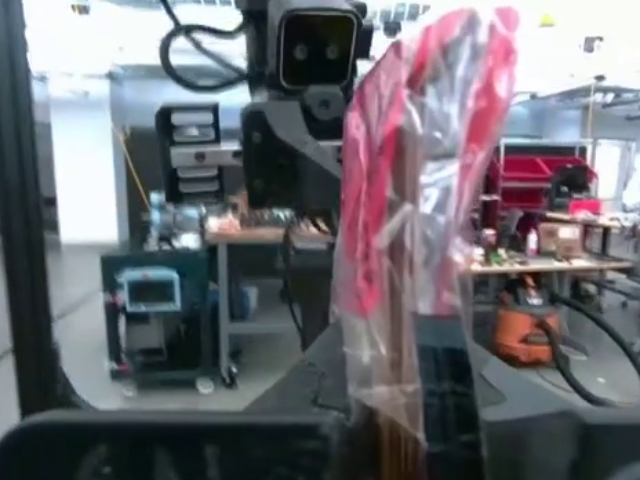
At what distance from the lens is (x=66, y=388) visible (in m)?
0.578

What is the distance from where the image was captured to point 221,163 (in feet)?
0.824

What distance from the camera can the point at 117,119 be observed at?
15.481ft

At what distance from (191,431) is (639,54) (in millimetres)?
5667

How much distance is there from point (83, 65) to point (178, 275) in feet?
10.043

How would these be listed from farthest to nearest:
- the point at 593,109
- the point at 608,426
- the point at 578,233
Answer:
the point at 593,109 → the point at 578,233 → the point at 608,426

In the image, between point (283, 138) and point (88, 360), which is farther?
point (88, 360)

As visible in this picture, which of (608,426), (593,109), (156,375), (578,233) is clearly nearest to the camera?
(608,426)

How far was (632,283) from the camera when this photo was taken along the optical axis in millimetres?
3460

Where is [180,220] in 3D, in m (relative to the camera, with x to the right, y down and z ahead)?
(-0.855, -0.122, 2.761)

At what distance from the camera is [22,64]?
51.9cm

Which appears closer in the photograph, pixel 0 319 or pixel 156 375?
pixel 156 375

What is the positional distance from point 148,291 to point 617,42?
4.885 metres

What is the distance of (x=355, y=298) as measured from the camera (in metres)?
0.079

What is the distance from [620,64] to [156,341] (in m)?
4.987

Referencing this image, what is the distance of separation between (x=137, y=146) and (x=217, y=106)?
4828 mm

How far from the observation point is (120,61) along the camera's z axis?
4.494m

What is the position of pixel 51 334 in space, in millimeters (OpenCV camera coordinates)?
(-335, 118, 563)

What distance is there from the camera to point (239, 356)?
3161 millimetres

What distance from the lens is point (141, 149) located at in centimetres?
463.2

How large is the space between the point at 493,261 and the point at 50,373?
310.5cm

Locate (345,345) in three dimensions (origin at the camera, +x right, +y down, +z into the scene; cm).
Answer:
(0.5, 1.9, 7.9)

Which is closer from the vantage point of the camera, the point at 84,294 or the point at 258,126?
the point at 258,126
